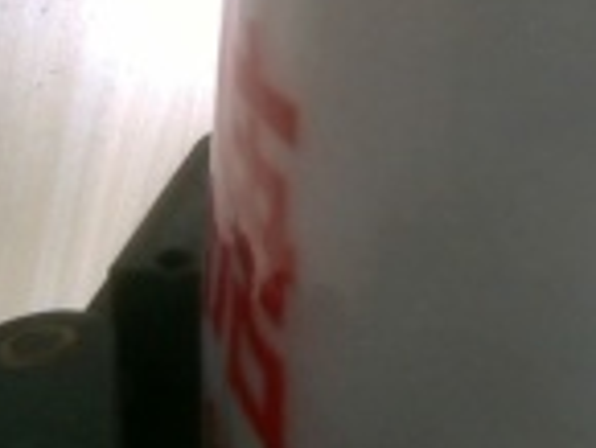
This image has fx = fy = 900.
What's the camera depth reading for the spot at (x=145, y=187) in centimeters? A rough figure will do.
~30 centimeters
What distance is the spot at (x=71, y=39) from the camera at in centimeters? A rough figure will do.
~24 centimeters
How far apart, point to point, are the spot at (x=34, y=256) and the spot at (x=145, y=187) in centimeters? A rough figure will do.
~6 centimeters
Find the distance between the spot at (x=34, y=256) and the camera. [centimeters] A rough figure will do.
~25 centimeters
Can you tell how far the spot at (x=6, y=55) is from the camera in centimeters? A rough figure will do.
~22 centimeters
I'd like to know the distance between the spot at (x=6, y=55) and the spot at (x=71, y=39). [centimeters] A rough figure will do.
~3 centimeters
